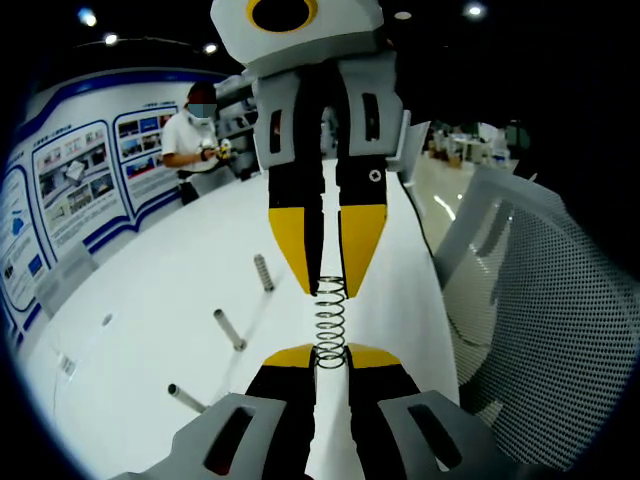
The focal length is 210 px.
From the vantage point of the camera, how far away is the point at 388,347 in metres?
0.190

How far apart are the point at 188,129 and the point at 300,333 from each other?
1406mm

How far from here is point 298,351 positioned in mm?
92

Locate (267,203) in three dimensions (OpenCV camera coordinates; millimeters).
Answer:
(-204, -145, 706)

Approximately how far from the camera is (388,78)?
0.246 ft

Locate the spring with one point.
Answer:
[329, 324]

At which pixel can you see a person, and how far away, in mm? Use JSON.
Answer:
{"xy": [195, 131], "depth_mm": 1030}

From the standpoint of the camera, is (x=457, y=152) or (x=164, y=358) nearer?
(x=164, y=358)

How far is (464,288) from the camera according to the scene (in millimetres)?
245

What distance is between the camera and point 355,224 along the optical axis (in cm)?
8.9

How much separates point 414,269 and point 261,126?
272 mm

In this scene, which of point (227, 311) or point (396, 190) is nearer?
point (227, 311)

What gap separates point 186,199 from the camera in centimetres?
124.4

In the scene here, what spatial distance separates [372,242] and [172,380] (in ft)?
0.879

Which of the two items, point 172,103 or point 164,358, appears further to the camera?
point 172,103

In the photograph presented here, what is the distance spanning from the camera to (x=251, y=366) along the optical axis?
0.188 m

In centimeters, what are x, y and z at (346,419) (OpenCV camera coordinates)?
(1.7, 14.4, 13.2)

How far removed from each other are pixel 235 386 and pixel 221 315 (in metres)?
0.077

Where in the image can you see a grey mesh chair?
[520, 290]

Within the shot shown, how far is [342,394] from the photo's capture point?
154 millimetres
